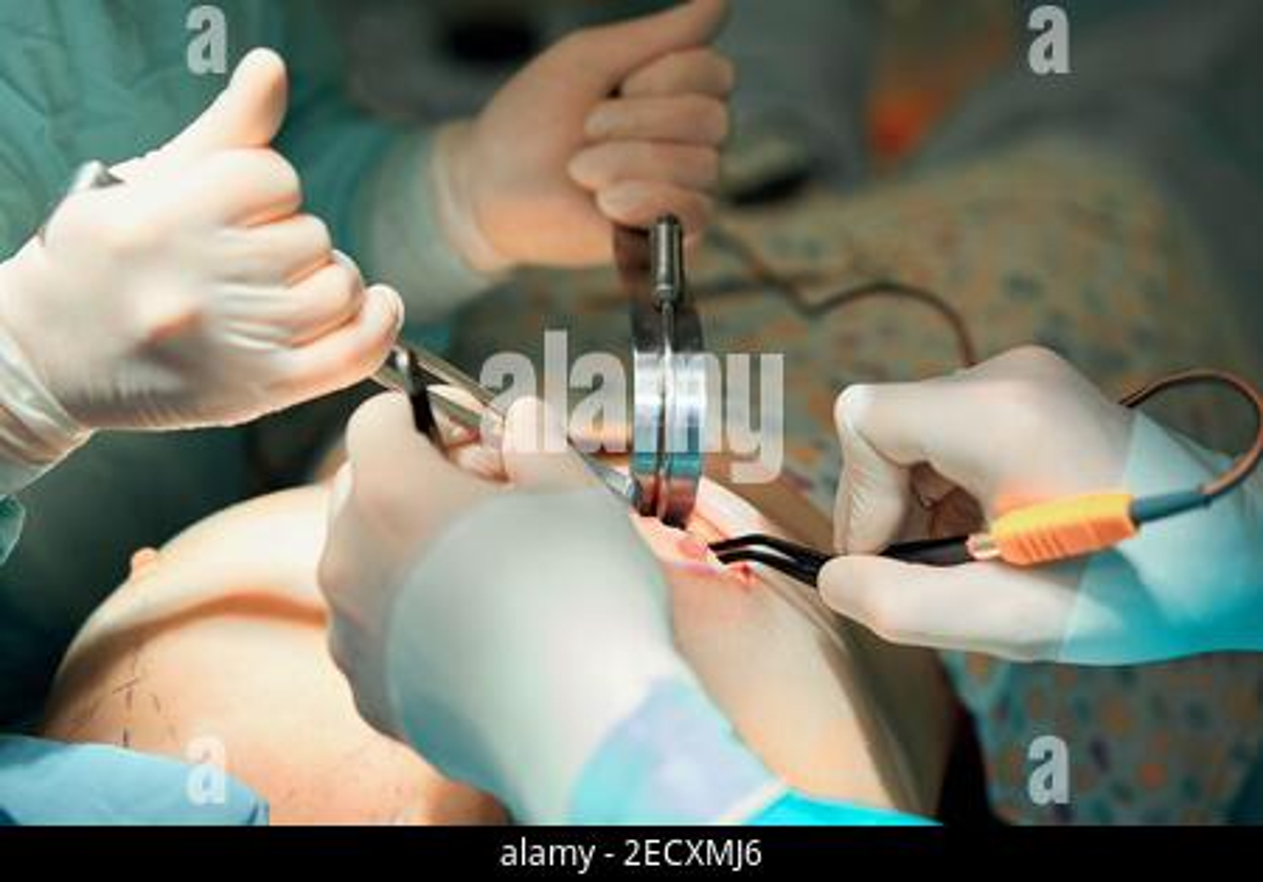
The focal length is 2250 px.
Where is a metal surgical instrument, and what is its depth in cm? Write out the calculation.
Location: (663, 372)
Edges: (655, 223), (677, 526)
Apparent size = √((677 - 655)² + (526 - 223)²) = 304 px
Actual size ≈ 11.9 cm
Depth = focal length · actual size / apparent size = 2250 · 11.9 / 304 = 88.1 cm
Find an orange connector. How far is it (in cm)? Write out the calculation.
Location: (1056, 529)
Edges: (969, 549), (1129, 515)
Apparent size = √((1129 - 969)² + (549 - 515)²) = 164 px
Actual size ≈ 5.8 cm
Depth = focal length · actual size / apparent size = 2250 · 5.8 / 164 = 79.6 cm
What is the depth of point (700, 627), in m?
0.86
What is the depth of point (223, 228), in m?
0.81
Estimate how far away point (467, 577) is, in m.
0.76
